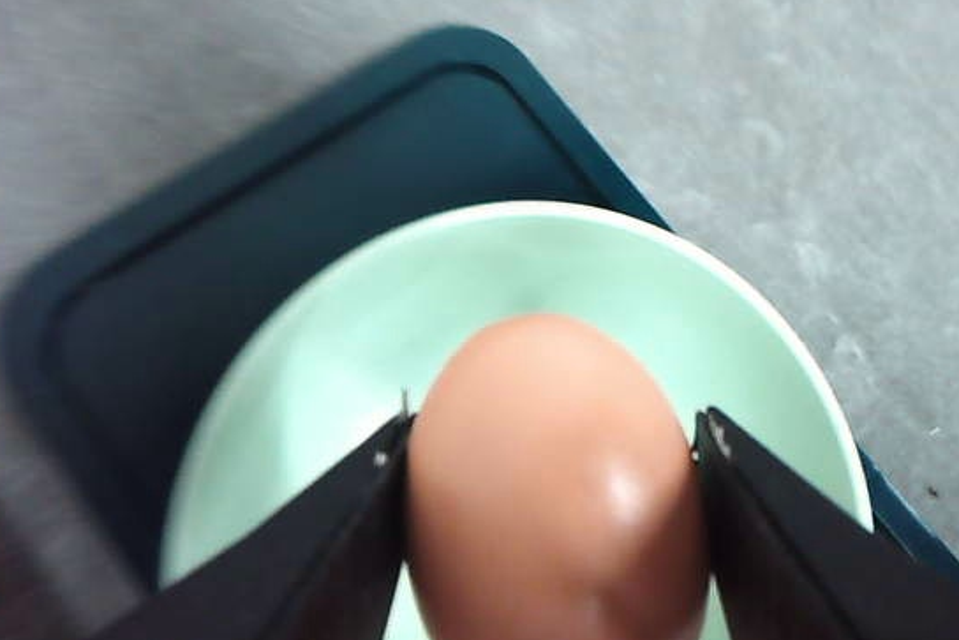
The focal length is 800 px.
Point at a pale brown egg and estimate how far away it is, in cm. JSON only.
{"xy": [559, 535], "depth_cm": 10.1}
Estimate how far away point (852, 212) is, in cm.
26.1
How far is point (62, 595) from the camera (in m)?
0.193
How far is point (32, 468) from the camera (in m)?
0.201
